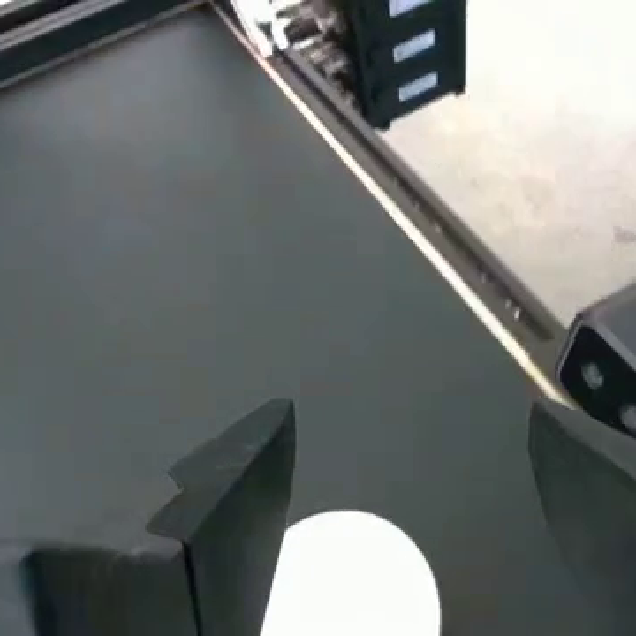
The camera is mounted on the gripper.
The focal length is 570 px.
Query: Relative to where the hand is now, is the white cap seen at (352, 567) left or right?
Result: left
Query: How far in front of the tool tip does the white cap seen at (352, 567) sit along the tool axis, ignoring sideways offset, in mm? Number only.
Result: 7
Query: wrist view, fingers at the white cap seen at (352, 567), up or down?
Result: down
